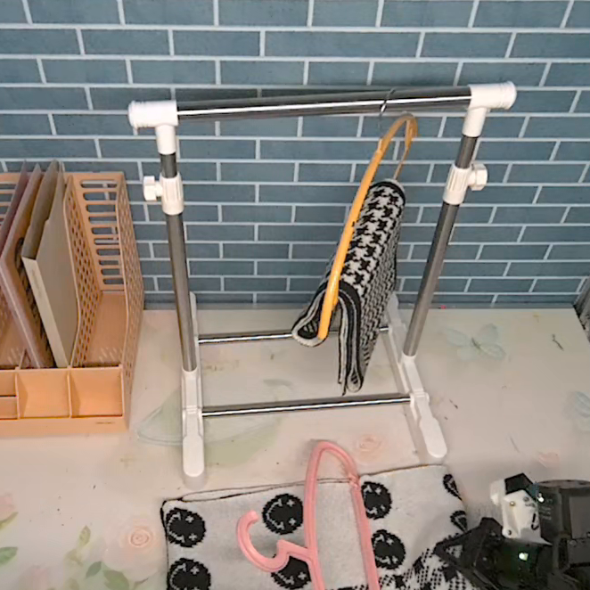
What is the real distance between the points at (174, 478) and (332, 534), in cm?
25.5
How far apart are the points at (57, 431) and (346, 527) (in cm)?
47.6
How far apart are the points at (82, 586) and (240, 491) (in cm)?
25.5
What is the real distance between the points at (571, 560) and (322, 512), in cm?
35.8
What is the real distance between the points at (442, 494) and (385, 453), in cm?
12.6
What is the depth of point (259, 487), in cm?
97.5
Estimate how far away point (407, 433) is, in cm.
105.4
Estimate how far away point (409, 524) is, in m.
0.92
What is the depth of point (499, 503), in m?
0.82
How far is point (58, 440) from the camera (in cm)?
104.9
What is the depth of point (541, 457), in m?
1.03
